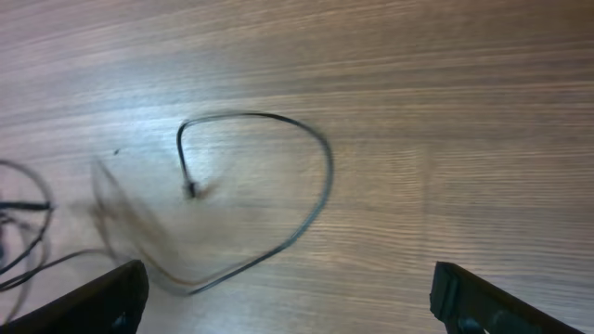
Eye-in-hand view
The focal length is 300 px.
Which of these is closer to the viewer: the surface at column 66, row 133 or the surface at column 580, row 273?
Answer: The surface at column 580, row 273.
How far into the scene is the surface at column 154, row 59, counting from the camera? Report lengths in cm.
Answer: 30 cm.
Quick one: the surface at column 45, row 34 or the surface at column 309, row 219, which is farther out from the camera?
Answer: The surface at column 45, row 34.
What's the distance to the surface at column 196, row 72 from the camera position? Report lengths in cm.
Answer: 29 cm.
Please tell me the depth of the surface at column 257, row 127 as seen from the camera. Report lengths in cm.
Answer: 27 cm.
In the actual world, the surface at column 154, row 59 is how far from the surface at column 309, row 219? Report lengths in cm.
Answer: 22 cm.
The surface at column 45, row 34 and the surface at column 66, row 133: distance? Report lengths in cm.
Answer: 12 cm.
